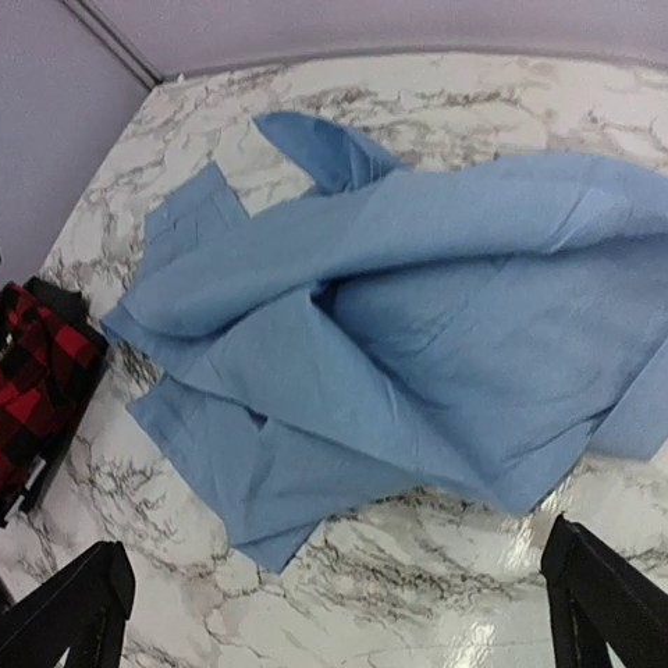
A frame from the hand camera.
### Looking at the gripper, is the blue cloth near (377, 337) off to its left or its right?
Right

### how far do the fingers have to go forward to get to the blue cloth
17.4 centimeters

